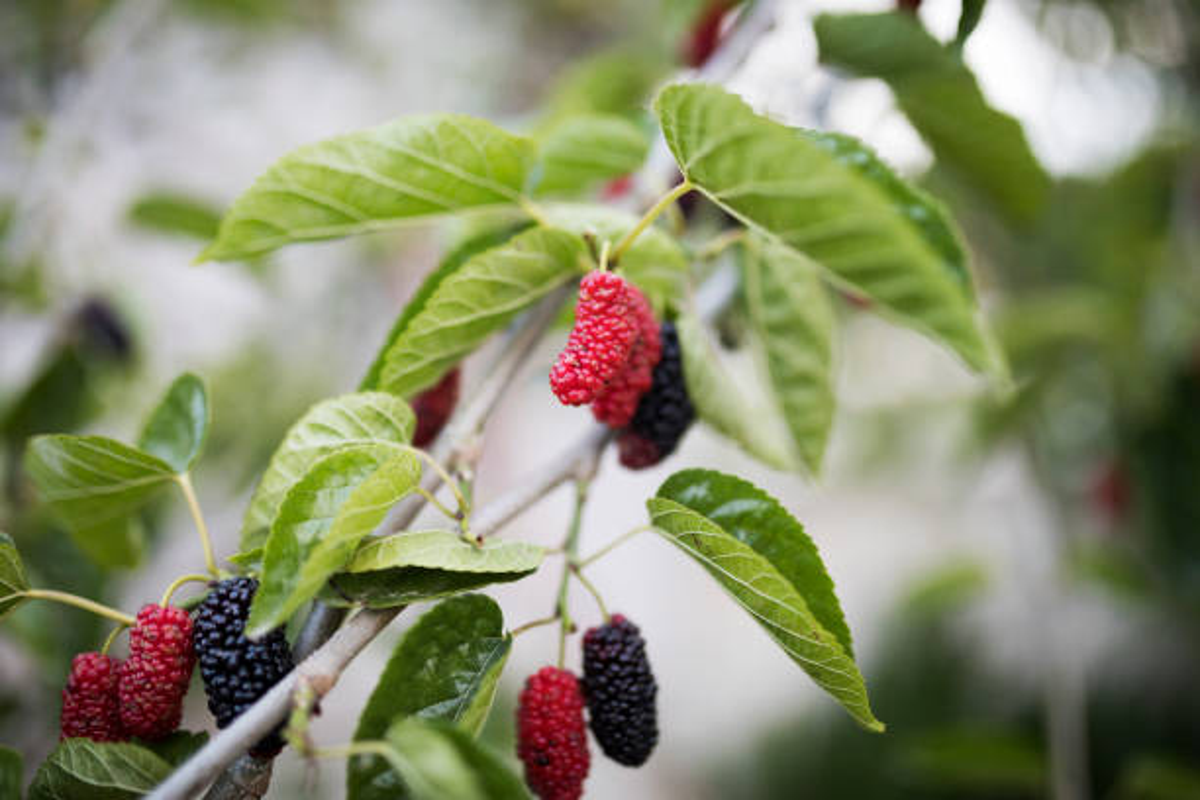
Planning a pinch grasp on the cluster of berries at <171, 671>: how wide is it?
The cluster of berries at <171, 671> is roughly 33 mm across.

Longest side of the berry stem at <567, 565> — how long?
A ruler laid along the berry stem at <567, 565> would read about 31 mm.

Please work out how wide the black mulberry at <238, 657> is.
Measured across, the black mulberry at <238, 657> comes to 12 mm.

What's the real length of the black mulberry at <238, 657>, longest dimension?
The overall length of the black mulberry at <238, 657> works out to 24 mm.

